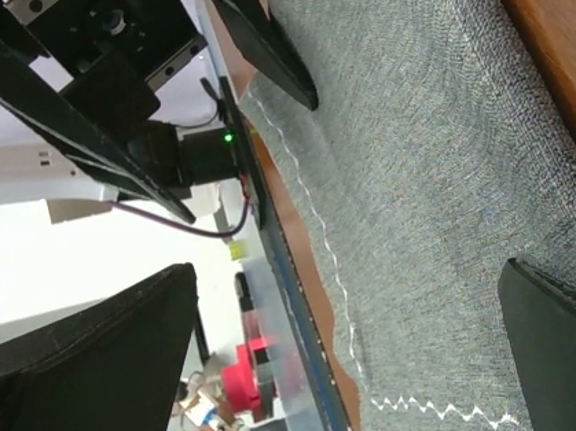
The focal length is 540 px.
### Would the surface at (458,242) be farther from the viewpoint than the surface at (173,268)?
yes

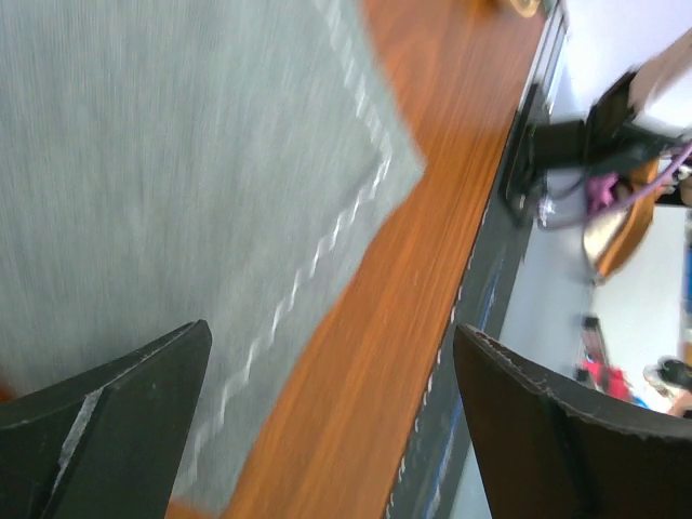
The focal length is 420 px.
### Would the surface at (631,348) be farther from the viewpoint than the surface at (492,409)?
yes

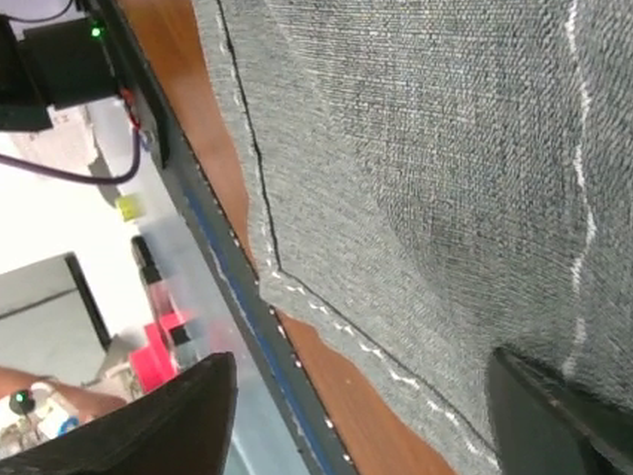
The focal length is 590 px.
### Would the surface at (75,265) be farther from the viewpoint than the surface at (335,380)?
yes

